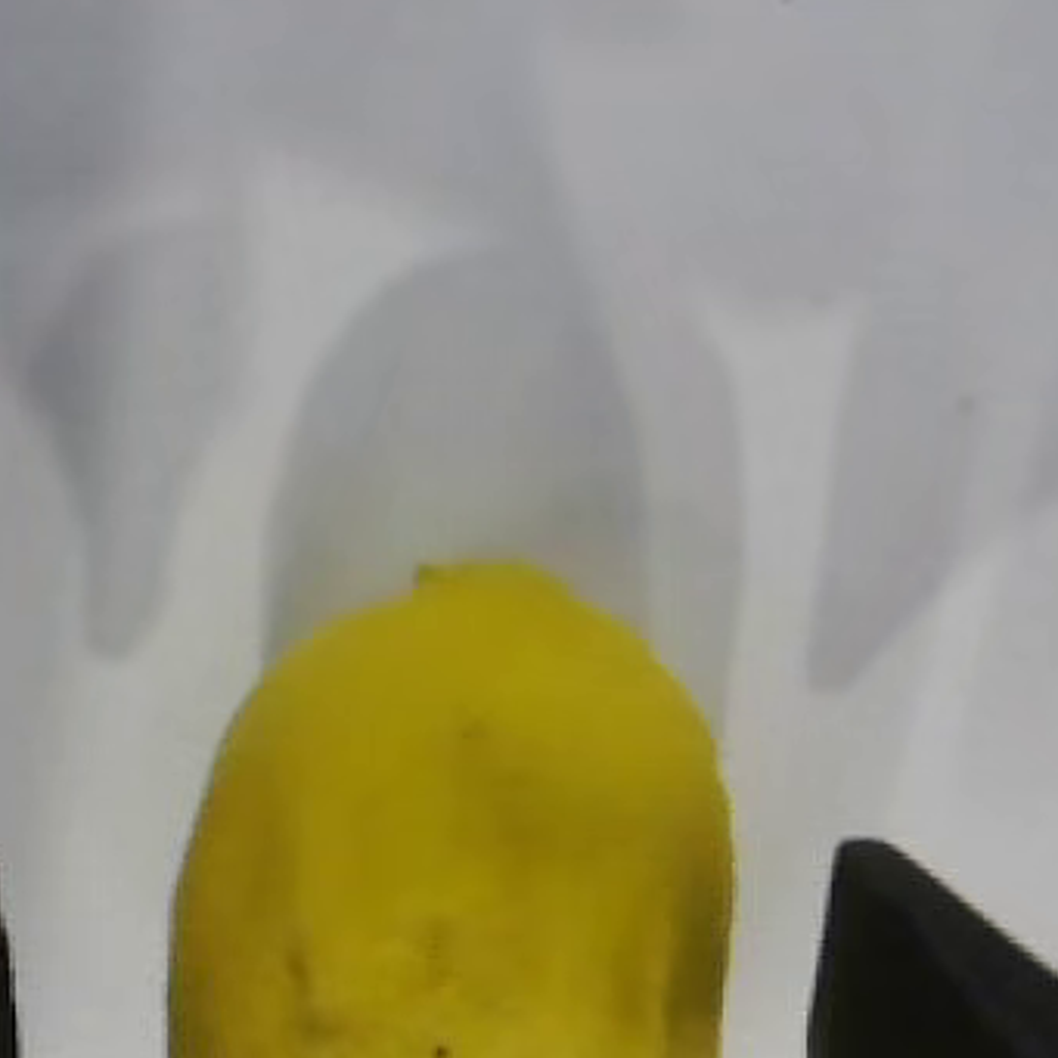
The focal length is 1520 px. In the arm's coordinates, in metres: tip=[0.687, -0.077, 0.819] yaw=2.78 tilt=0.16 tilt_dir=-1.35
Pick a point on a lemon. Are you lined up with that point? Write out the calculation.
Lemon: pixel (451, 969)
Where the gripper would land: (404, 952)
Offset right in the picture ≈ 0.005 m
Offset up in the picture ≈ 0.005 m
Picture right, in the arm's axes = (cos(yaw), sin(yaw)) = (cos(2.78), sin(2.78)) = (-0.935, 0.354)
Picture up, in the arm's axes = (-sin(yaw), cos(yaw)) = (-0.354, -0.935)
Move = offset right · picture right + offset up · picture up = 0.005 · (-0.935, 0.354) + 0.005 · (-0.354, -0.935) = (-0.006, -0.003) m
New position = tip + move = (0.687, -0.077) + (-0.006, -0.003) = (0.681, -0.080) m
Distance to move = √((-0.006)² + (-0.003)²) = 0.007 m
Lined up (within 0.02 m)? 0.007 < 0.02, so yes
